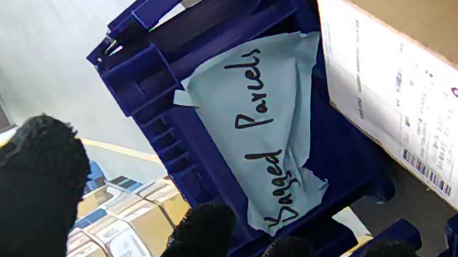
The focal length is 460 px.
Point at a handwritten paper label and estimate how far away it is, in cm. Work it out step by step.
Location: (247, 90)
Opposite edges: (234, 48), (323, 193)
Span in pixels = √((323 - 234)² + (193 - 48)²) = 170 px
True span ≈ 11.9 cm
Distance = focal length × true span / span in pixels = 460 × 11.9 / 170 = 32.2 cm
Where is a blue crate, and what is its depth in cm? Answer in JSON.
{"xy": [151, 52], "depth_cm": 28.2}
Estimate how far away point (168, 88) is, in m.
0.29
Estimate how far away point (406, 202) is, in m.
0.35
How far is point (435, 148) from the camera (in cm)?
18.5
